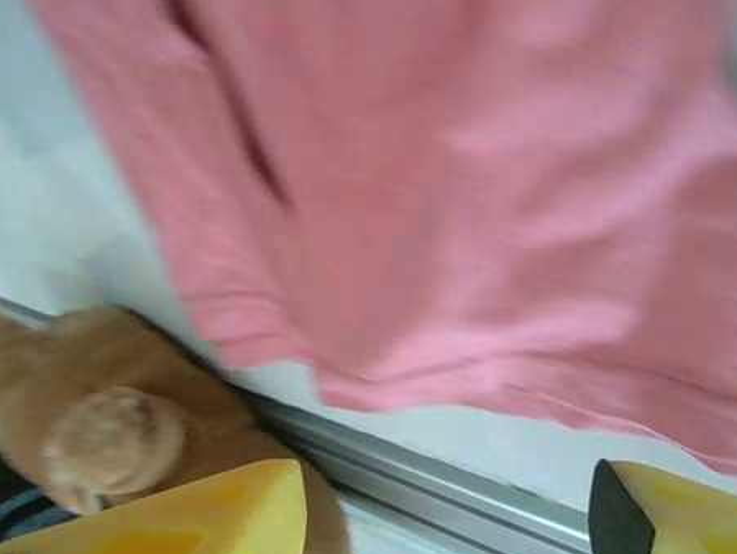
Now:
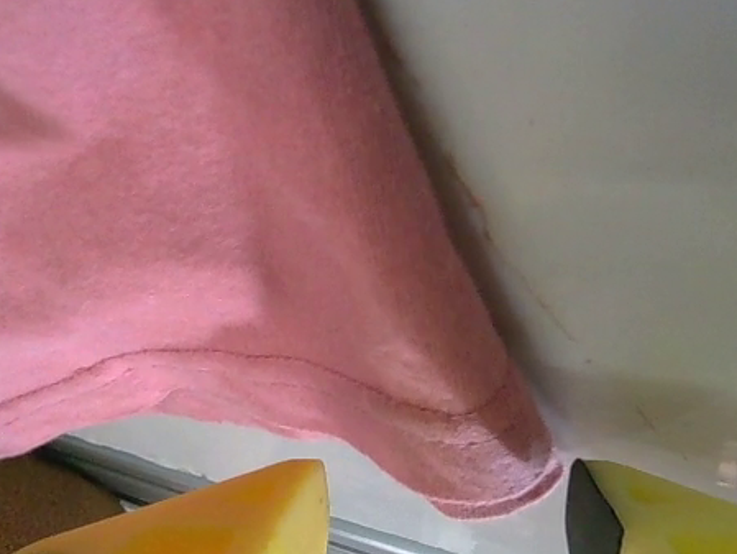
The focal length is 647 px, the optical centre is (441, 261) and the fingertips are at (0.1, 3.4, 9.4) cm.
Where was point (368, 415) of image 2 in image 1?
[686, 405]
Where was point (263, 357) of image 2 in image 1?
[607, 365]
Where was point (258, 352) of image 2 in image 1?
[603, 361]
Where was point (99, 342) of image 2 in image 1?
[498, 342]
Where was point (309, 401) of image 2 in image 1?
[628, 397]
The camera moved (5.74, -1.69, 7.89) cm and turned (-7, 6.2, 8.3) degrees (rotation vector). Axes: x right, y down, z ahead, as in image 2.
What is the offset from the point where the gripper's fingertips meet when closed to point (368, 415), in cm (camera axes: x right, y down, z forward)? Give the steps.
Match in image 1: (686, 405)
Lens distortion: small
With the camera's turn undone = (686, 405) rotated by (7, -6.2, -8.3) degrees = (617, 291)
Parallax in x = 617 - 368 = 249 px
Pixels from centre = 617 - 441 = 176 px
Depth = (focal length * move right - pixels from centre * move ahead) / parallax = (647 * 5.74 - 176 * 7.89) / 249 = (3713.78 - 1388.64) / 249 = 2325.14 / 249 = 9.3 cm
Right of the camera = (x - centre x) * depth / focal length = (368 - 441) * 9.3 / 647 = -1.0 cm
Down from the camera = (y - centre y) * depth / focal length = (415 - 261) * 9.3 / 647 = 2.2 cm
Offset = (right, down, depth) - fingertips = (-1.0, 2.2, 9.3) - (0.1, 3.4, 9.4) = (-1.1, -1.2, -0.1) cm
Between the fingers? maybe
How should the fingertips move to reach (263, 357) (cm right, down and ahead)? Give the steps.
Match in image 1: (607, 365)
Lens distortion: small
With the camera's turn undone = (607, 365) rotated by (7, -6.2, -8.3) degrees = (540, 265)
Parallax in x = 540 - 263 = 277 px
Pixels from centre = 540 - 441 = 99 px
Depth = (focal length * move right - pixels from centre * move ahead) / parallax = (647 * 5.74 - 99 * 7.89) / 277 = (3713.78 - 781.11) / 277 = 2932.67 / 277 = 10.6 cm
Right of the camera = (x - centre x) * depth / focal length = (263 - 441) * 10.6 / 647 = -2.9 cm
Down from the camera = (y - centre y) * depth / focal length = (357 - 261) * 10.6 / 647 = 1.6 cm
Offset = (right, down, depth) - fingertips = (-2.9, 1.6, 10.6) - (0.1, 3.4, 9.4) = (-3.0, -1.8, 1.2) cm
Between the fingers? no
